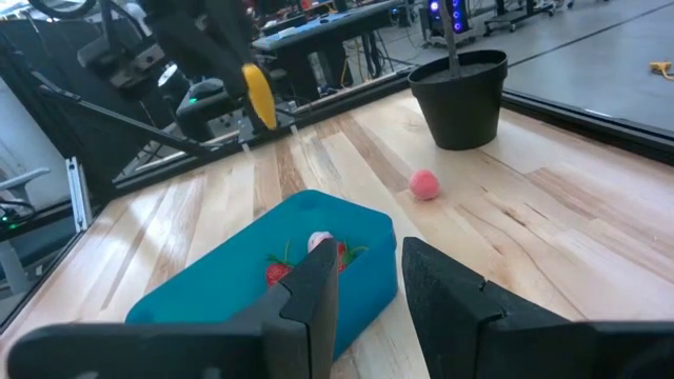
Along the image's vertical axis, the plant pot @ (459, 100) is displaced from the pink ball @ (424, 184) in this direction: up.
From the camera's view, the plant pot @ (459, 100) is located, with respect to the hand, on the right.
Relative to the gripper, the pink ball is on the right.
